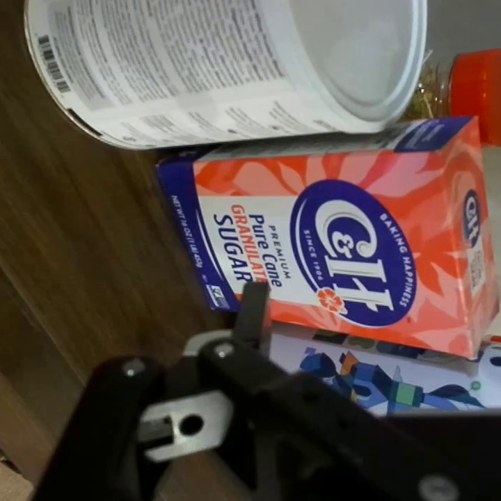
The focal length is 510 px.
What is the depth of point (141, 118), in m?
0.217
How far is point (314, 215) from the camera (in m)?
0.229
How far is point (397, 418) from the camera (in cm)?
9.7
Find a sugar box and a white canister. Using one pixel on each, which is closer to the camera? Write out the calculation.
Sugar box: pixel (347, 243), depth ≈ 22.6 cm
White canister: pixel (195, 62), depth ≈ 17.5 cm
Comparison: 17.5 < 22.6
Answer: white canister
